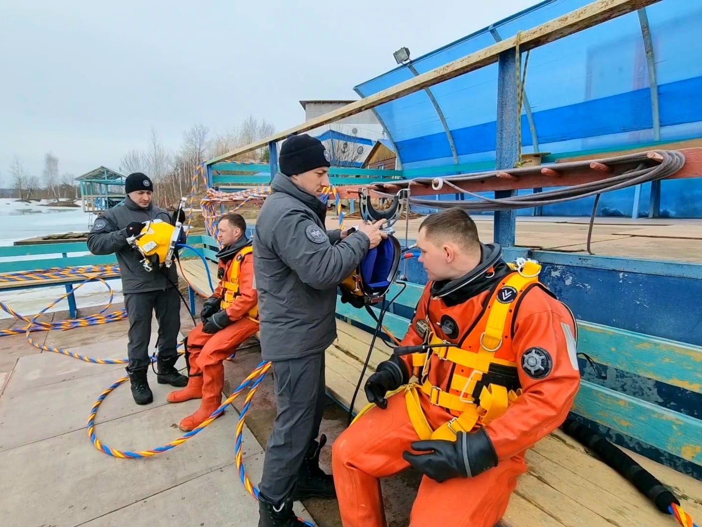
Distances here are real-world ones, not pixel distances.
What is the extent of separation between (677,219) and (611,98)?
2.14m

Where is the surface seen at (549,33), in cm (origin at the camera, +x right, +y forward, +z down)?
(96, 185, -111)

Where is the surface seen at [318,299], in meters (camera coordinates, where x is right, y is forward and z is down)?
(-0.16, 1.92, 0.18)

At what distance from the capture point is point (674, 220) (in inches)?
205

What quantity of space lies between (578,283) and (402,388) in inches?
44.4

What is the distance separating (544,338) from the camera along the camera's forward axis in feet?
4.42

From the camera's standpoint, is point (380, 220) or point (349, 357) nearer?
point (380, 220)

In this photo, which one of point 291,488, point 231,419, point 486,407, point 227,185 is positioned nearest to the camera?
point 486,407

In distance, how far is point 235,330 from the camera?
299cm

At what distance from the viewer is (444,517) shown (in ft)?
4.38

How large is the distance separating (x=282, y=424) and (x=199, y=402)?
176 cm

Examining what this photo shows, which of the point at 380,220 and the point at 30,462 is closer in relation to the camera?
the point at 380,220

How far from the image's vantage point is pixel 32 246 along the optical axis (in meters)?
6.29

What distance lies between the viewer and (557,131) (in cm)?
700

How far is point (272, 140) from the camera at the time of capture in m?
4.65

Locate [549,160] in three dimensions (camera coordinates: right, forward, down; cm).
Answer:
(294, 567, -152)

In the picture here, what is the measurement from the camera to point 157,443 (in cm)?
277

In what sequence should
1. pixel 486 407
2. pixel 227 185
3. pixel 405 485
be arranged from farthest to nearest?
pixel 227 185, pixel 405 485, pixel 486 407

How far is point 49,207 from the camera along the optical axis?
47801 mm

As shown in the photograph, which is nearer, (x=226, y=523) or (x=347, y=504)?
(x=347, y=504)

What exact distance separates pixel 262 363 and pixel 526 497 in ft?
5.29

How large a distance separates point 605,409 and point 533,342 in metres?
0.79

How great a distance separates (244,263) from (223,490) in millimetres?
1585
